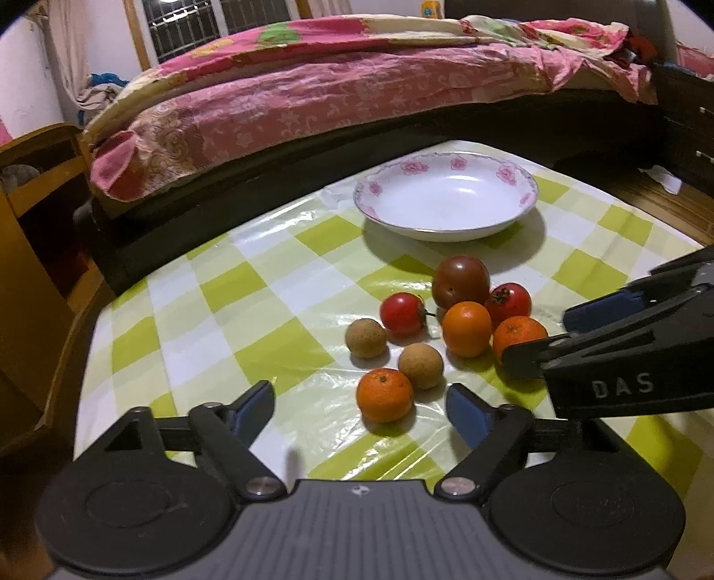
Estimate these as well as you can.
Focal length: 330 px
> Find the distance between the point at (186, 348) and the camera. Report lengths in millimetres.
~240 millimetres
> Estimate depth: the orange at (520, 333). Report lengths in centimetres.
~17 centimetres
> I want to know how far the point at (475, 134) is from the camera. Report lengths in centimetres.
~47 centimetres
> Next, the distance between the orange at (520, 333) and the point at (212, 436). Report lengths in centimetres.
~16 centimetres
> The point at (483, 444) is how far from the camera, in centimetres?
~8 centimetres
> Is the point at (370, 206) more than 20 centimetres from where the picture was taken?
Yes
